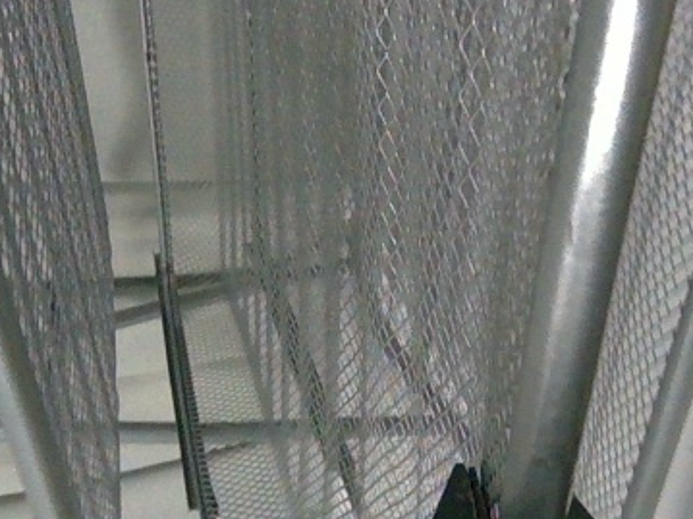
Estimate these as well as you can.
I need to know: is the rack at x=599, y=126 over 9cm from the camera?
No
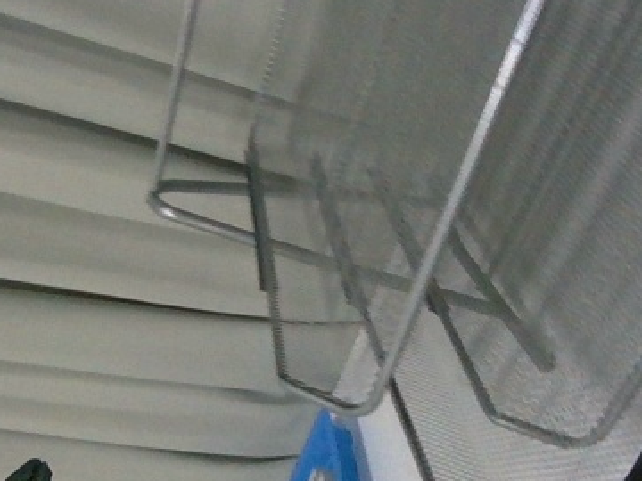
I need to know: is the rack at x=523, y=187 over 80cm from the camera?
No
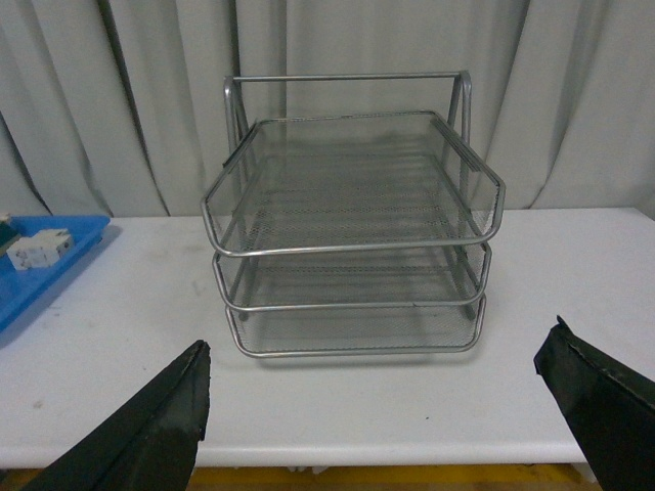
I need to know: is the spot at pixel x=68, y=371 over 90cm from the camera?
No
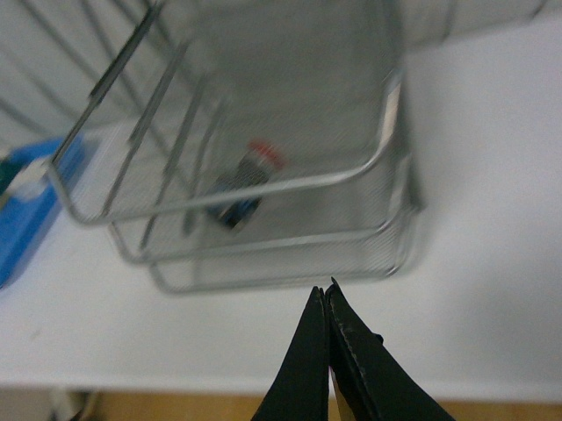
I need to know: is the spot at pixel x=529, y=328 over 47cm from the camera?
No
